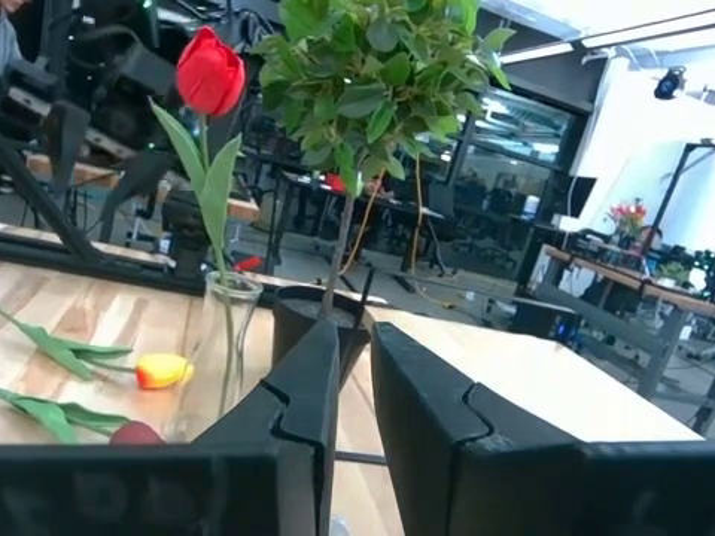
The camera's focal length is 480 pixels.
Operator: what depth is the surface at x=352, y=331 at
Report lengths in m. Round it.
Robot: 0.49 metres
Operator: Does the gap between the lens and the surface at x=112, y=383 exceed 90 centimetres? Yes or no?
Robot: No
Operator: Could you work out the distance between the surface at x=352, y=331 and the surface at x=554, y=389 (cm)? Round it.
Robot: 21 centimetres
